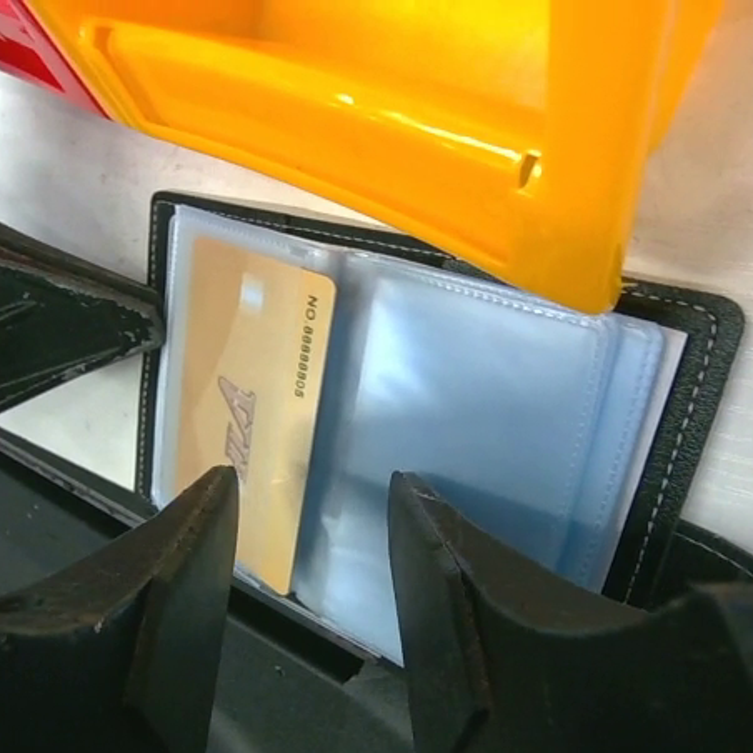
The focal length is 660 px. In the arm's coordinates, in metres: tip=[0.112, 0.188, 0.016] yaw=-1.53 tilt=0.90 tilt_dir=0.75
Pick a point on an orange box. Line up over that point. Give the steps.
Orange box: pixel (345, 100)
Where the gripper would land: (355, 461)
Offset right in the picture: about 0.026 m
Offset up in the picture: about 0.073 m
Picture right, in the arm's axes = (cos(yaw), sin(yaw)) = (cos(-1.53), sin(-1.53)) = (0.041, -0.999)
Picture up, in the arm's axes = (-sin(yaw), cos(yaw)) = (0.999, 0.041)
Move = offset right * picture right + offset up * picture up = 0.026 * (0.041, -0.999) + 0.073 * (0.999, 0.041) = (0.074, -0.023) m
New position = tip + move = (0.112, 0.188) + (0.074, -0.023) = (0.186, 0.165) m
Distance to move = sqrt(0.074^2 + (-0.023)^2) = 0.077 m
Lined up already (within 0.02 m)? 0.077 >= 0.02, so no
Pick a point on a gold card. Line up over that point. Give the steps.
Gold card: pixel (254, 400)
Where the gripper would land: (355, 461)
Offset right in the picture: about -0.031 m
Offset up in the picture: about 0.011 m
Picture right, in the arm's axes = (cos(yaw), sin(yaw)) = (cos(-1.53), sin(-1.53)) = (0.041, -0.999)
Picture up, in the arm's axes = (-sin(yaw), cos(yaw)) = (0.999, 0.041)
Move = offset right * picture right + offset up * picture up = -0.031 * (0.041, -0.999) + 0.011 * (0.999, 0.041) = (0.010, 0.031) m
New position = tip + move = (0.112, 0.188) + (0.010, 0.031) = (0.122, 0.219) m
Distance to move = sqrt(0.010^2 + 0.031^2) = 0.033 m
Lined up already (within 0.02 m)? 0.033 >= 0.02, so no
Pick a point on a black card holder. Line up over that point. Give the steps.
Black card holder: pixel (695, 417)
Where the gripper would land: (355, 461)
Offset right in the picture: about 0.072 m
Offset up in the picture: about 0.023 m
Picture right, in the arm's axes = (cos(yaw), sin(yaw)) = (cos(-1.53), sin(-1.53)) = (0.041, -0.999)
Picture up, in the arm's axes = (-sin(yaw), cos(yaw)) = (0.999, 0.041)
Move = offset right * picture right + offset up * picture up = 0.072 * (0.041, -0.999) + 0.023 * (0.999, 0.041) = (0.026, -0.071) m
New position = tip + move = (0.112, 0.188) + (0.026, -0.071) = (0.138, 0.117) m
Distance to move = sqrt(0.026^2 + (-0.071)^2) = 0.076 m
Lined up already (within 0.02 m)? 0.076 >= 0.02, so no
